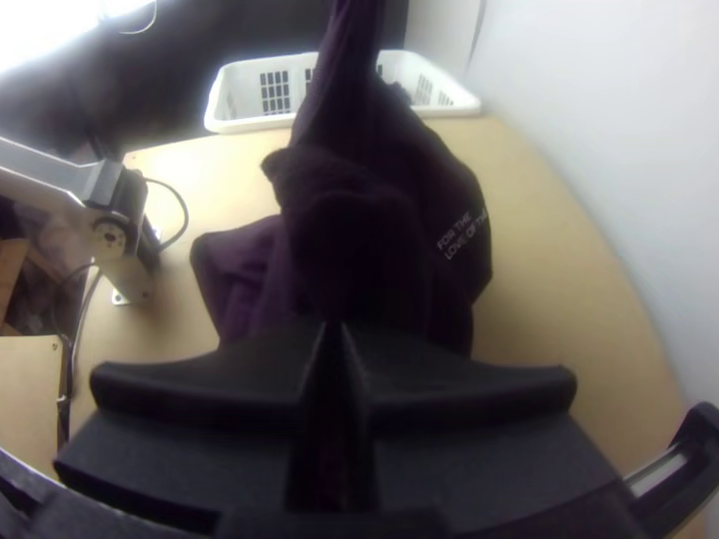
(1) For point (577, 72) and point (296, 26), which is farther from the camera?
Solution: point (296, 26)
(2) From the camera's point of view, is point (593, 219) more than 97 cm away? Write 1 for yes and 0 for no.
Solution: 0
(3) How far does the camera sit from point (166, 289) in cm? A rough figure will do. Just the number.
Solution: 35
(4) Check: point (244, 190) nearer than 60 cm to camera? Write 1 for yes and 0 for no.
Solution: 1
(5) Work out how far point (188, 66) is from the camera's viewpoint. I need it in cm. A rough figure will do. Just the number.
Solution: 113
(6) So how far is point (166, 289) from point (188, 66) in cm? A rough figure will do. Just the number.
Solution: 127
